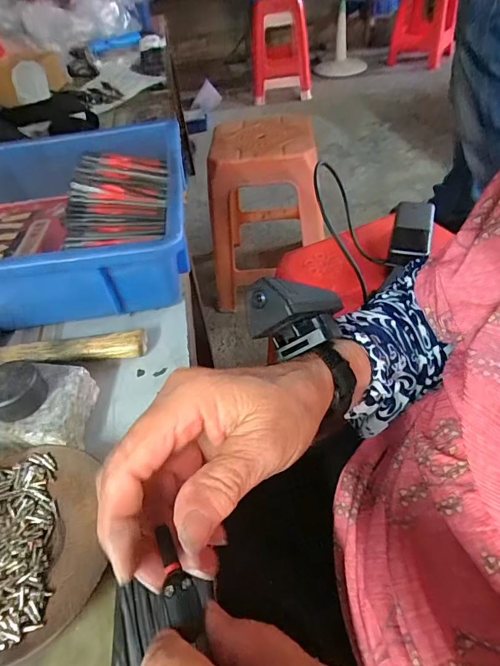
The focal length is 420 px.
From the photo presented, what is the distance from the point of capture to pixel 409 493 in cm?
26.6

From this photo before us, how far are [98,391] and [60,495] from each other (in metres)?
0.083

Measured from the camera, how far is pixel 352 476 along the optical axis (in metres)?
0.369

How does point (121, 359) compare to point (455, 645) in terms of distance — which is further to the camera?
point (121, 359)

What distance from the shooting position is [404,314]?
322 millimetres

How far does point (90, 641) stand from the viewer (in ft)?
0.685

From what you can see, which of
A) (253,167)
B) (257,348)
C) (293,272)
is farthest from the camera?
(257,348)

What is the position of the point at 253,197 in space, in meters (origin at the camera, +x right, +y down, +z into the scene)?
(0.015, -0.583, 1.801)

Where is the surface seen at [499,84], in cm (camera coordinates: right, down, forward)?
(54.7, -54.6, 91.7)

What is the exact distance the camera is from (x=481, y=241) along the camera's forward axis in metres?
0.237

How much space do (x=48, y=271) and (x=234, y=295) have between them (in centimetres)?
104.0

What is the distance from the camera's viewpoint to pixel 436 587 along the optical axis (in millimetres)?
227

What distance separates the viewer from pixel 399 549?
0.252 m

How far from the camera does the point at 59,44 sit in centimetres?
108.8

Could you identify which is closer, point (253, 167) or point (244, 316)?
point (253, 167)

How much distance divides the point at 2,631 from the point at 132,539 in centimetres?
11.0

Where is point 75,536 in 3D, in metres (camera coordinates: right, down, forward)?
(-0.100, 0.117, 0.240)

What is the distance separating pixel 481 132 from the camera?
3.335ft

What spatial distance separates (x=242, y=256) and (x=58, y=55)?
0.844 meters

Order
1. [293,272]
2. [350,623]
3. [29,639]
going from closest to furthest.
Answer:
1. [29,639]
2. [350,623]
3. [293,272]

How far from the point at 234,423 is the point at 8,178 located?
519 millimetres

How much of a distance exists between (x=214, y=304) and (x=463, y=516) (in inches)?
47.92
